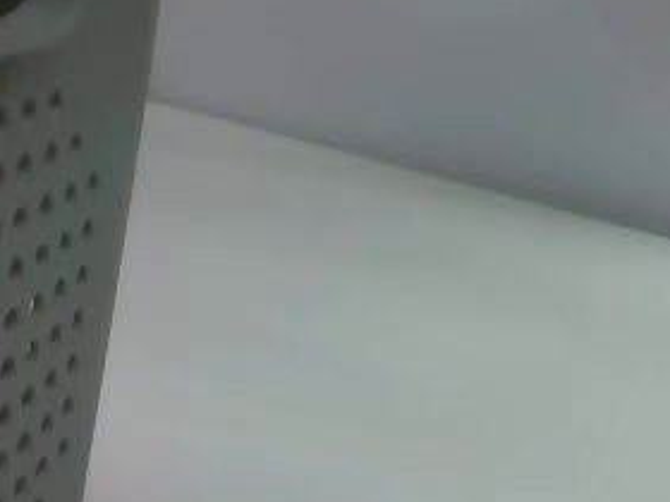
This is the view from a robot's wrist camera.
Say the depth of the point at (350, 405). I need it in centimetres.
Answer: ~51.1 centimetres
